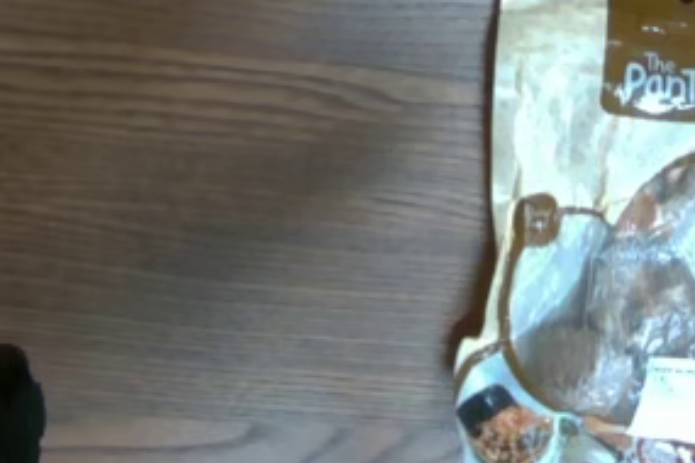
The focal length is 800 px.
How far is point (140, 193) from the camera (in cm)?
33.0
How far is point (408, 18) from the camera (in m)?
0.332
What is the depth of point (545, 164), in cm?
32.9
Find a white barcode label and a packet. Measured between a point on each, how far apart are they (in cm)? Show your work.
White barcode label: at (691, 395), depth ≈ 33.6 cm
Packet: at (664, 69), depth ≈ 32.0 cm
Offset across the image ≈ 13.9 cm
Depth offset = 33.6 − 32.0 = 1.6 cm
Distance = √(offset across the image² + depth offset²) = √(13.9² + 1.6²) = 14.0 cm
